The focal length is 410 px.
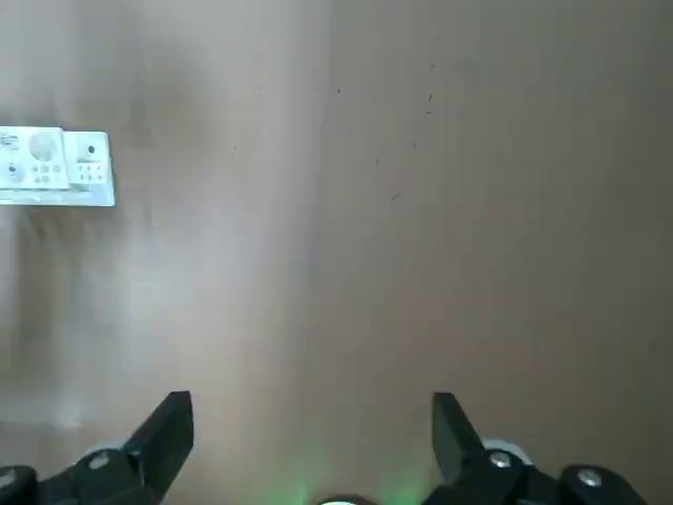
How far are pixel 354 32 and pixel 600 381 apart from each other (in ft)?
2.00

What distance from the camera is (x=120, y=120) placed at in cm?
54.1

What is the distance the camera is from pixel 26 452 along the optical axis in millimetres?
673

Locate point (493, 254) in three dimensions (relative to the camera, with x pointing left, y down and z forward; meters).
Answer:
(-0.217, 0.000, 0.567)

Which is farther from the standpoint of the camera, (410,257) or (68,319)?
(68,319)

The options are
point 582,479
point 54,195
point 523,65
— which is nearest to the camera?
point 582,479

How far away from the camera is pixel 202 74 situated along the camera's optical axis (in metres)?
0.53

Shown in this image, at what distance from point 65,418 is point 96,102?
1.632 ft

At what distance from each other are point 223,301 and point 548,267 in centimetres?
46.7

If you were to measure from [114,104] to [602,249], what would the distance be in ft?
2.27

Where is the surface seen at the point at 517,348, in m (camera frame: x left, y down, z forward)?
(-0.266, 0.140, 0.599)

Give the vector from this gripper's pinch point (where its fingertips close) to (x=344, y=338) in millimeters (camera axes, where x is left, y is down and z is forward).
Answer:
(-18, 70, 449)

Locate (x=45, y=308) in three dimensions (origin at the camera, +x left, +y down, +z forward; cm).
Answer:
(44.2, 8.3, 61.1)

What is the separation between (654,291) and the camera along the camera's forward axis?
57.1 centimetres

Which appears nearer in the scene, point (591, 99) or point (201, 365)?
point (591, 99)

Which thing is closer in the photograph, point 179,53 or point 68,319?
point 179,53

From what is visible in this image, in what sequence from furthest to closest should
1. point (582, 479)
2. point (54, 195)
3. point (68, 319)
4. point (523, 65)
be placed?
1. point (68, 319)
2. point (54, 195)
3. point (523, 65)
4. point (582, 479)

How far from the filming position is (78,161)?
21.43 inches

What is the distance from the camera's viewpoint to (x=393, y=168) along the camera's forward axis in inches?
21.45

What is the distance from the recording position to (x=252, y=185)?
55.6 cm

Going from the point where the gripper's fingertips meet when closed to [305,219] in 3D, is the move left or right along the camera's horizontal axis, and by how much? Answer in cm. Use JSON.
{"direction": "left", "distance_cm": 3.6}

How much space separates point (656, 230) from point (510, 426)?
0.35 m

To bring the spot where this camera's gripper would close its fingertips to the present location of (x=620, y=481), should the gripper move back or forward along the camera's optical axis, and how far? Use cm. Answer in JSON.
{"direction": "back", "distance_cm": 6.8}

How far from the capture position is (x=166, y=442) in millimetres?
117

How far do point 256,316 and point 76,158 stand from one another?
1.066 feet

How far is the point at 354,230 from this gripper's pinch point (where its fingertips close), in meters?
0.42

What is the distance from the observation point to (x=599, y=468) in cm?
9.2
